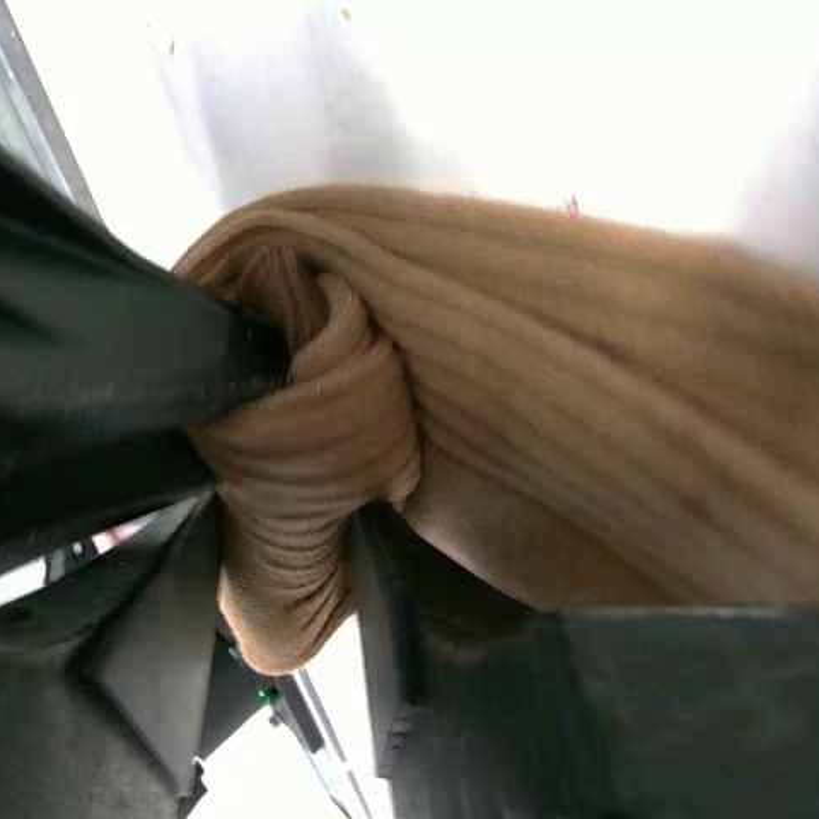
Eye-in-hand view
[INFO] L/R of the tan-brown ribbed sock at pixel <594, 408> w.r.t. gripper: Right.
